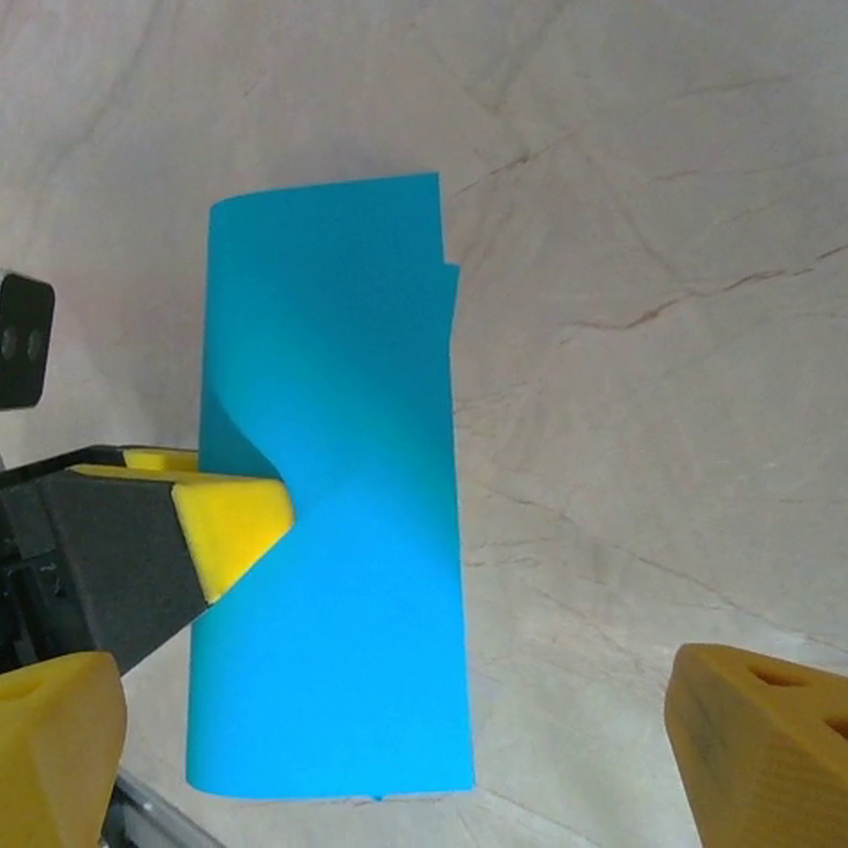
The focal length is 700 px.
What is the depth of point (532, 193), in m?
0.18
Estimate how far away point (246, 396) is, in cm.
21.6
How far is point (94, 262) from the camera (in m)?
0.36
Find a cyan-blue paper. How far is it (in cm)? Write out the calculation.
Position in the image: (329, 679)
Endpoints: (311, 187), (331, 795)
Apparent span = √((331 − 311)² + (795 − 187)²) = 608 px
Physical span ≈ 19.0 cm
Depth = focal length × physical span / apparent span = 700 × 19.0 / 608 = 21.9 cm
